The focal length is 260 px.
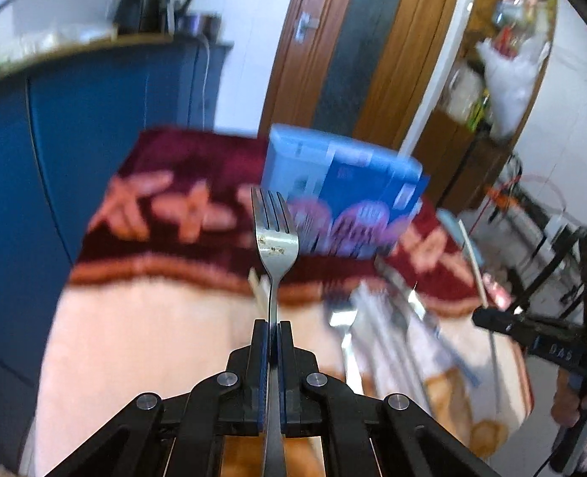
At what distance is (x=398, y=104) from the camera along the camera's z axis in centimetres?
130.6

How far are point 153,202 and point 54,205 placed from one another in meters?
0.45

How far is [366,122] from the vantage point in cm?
141.4

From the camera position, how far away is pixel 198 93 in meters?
1.10

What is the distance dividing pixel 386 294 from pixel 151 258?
24.9 centimetres

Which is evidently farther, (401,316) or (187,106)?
(187,106)

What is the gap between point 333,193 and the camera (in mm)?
245

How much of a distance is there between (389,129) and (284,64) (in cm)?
72.2

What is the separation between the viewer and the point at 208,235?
0.29 meters

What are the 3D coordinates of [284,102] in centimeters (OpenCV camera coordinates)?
(-3.9, -79.8, 137.8)

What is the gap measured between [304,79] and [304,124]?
287 millimetres

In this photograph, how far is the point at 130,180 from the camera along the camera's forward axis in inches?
11.82

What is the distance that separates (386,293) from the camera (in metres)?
0.28

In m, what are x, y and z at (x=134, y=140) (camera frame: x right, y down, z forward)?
(-0.538, -0.351, 0.733)

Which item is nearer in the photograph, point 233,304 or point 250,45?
point 233,304

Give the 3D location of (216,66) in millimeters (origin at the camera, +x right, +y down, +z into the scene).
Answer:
(-403, -973, 1181)

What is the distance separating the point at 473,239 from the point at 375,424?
730mm

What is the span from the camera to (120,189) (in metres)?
0.28

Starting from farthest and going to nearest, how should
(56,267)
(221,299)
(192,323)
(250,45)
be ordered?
(250,45) > (56,267) > (221,299) > (192,323)

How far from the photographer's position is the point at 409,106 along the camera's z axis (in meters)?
1.30

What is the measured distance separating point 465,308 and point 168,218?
1.337ft

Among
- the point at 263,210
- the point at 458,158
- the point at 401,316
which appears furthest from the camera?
the point at 458,158

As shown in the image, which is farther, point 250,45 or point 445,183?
point 250,45
